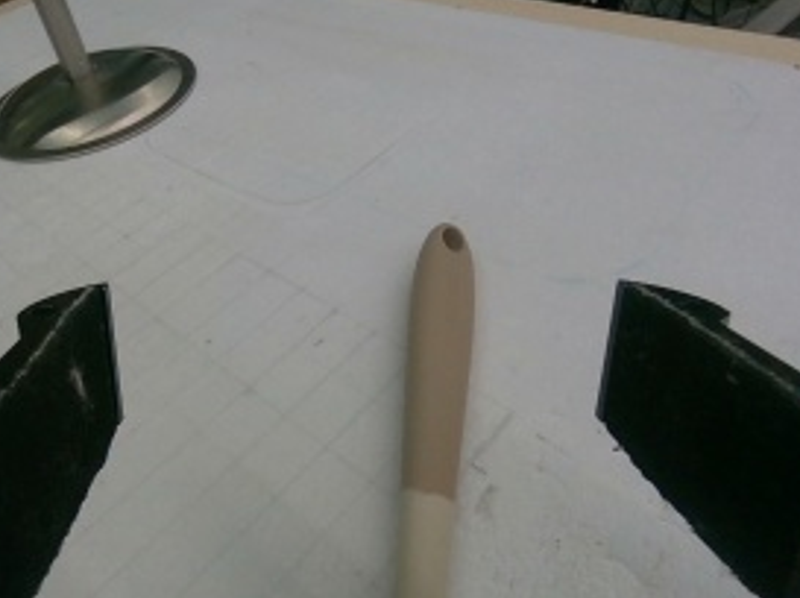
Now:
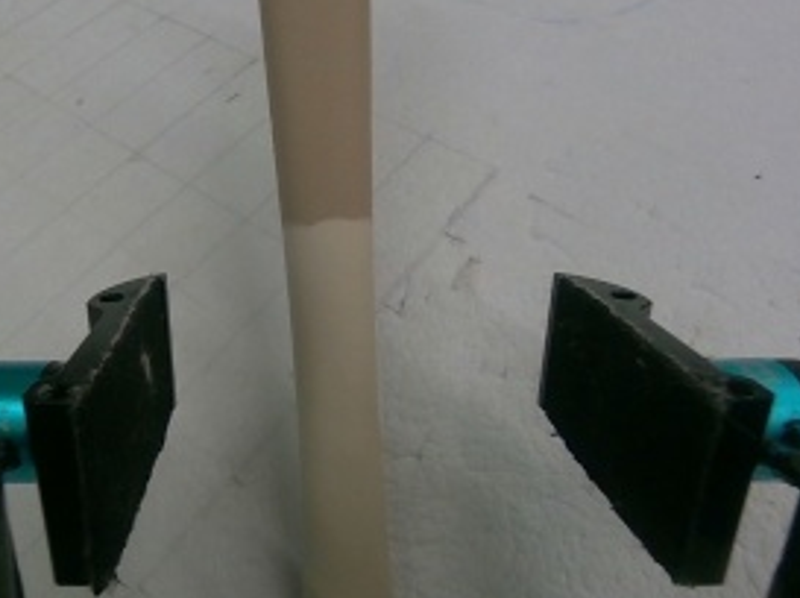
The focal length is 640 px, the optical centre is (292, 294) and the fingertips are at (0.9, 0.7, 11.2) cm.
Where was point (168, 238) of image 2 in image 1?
[272, 460]
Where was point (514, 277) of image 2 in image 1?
[521, 505]
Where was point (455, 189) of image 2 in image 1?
[481, 427]
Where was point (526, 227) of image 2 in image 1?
[533, 462]
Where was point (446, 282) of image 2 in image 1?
[471, 506]
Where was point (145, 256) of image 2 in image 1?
[253, 474]
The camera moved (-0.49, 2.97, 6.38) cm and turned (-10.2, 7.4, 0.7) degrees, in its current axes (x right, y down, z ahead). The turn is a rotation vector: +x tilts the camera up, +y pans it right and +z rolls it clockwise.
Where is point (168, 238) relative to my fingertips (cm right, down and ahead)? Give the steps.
Same point in image 1: (272, 460)
Lens distortion: small
Corrected for the turn = (272, 460) rotated by (10.2, -7.4, -0.7) degrees = (191, 344)
Shift in y = 344 - 238 = 106 px
Pixels from centre = 344 - 294 = 50 px
Depth = (focal length * move down - pixels from centre * move ahead) / shift = (640 * 2.97 - 50 * 6.38) / 106 = (1900.8 - 319) / 106 = 1581.8 / 106 = 14.9 cm
Right of the camera = (x - centre x) * depth / focal length = (168 - 292) * 14.9 / 640 = -2.9 cm
Down from the camera = (y - centre y) * depth / focal length = (238 - 294) * 14.9 / 640 = -1.3 cm
Offset = (right, down, depth) - fingertips = (-2.9, -1.3, 14.9) - (0.9, 0.7, 11.2) = (-3.8, -2.0, 3.7) cm
Would closing now pinch that exact spot? no
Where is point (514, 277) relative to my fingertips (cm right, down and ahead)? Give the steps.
Same point in image 1: (521, 505)
Lens distortion: small
Corrected for the turn = (521, 505) rotated by (10.2, -7.4, -0.7) degrees = (426, 377)
Shift in y = 377 - 277 = 100 px
Pixels from centre = 377 - 294 = 83 px
Depth = (focal length * move down - pixels from centre * move ahead) / shift = (640 * 2.97 - 83 * 6.38) / 100 = (1900.8 - 529.54) / 100 = 1371.26 / 100 = 13.7 cm
Right of the camera = (x - centre x) * depth / focal length = (514 - 292) * 13.7 / 640 = 4.8 cm
Down from the camera = (y - centre y) * depth / focal length = (277 - 294) * 13.7 / 640 = -0.4 cm
Offset = (right, down, depth) - fingertips = (4.8, -0.4, 13.7) - (0.9, 0.7, 11.2) = (3.9, -1.1, 2.5) cm
Would closing now pinch that exact spot? no
